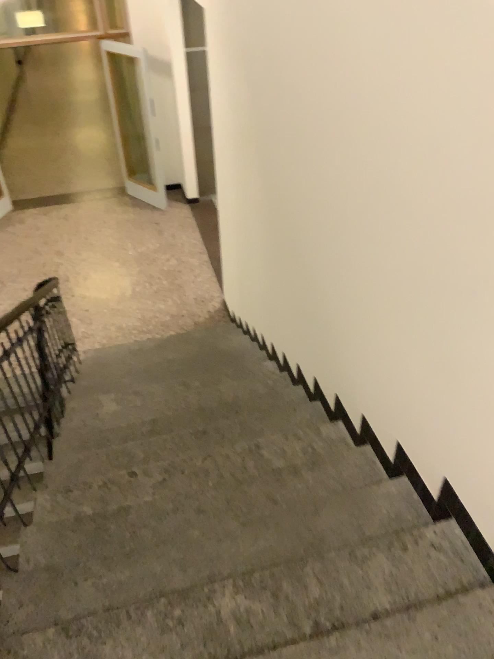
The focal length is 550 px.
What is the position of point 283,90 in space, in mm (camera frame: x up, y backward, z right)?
(1217, -2883, 195)

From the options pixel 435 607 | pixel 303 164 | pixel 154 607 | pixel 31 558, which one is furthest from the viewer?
pixel 303 164

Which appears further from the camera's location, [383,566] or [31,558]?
[31,558]

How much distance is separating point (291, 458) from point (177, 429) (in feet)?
2.63

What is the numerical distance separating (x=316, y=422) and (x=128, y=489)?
1017mm

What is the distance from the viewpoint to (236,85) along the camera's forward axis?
3783mm

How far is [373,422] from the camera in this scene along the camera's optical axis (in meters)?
2.58

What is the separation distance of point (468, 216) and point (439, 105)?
34 cm

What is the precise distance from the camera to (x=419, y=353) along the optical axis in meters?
1.98

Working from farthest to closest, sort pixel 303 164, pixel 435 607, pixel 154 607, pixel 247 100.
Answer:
1. pixel 247 100
2. pixel 303 164
3. pixel 154 607
4. pixel 435 607

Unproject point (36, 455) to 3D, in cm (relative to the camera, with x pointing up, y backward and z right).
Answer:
(-71, -293, -112)

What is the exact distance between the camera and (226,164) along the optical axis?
4.41m

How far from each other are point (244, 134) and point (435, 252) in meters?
2.57

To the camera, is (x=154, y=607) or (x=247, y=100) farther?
(x=247, y=100)

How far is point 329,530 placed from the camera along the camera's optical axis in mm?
2039

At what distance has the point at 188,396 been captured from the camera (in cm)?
367

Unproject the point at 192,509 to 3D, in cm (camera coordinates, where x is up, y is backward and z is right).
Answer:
(-78, -229, -22)

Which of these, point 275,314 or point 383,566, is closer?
point 383,566

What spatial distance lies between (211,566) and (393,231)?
1.36m

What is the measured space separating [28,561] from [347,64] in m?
2.25

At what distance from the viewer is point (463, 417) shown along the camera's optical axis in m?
1.74

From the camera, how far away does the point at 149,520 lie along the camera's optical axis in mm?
2248

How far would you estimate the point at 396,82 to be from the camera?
1787mm
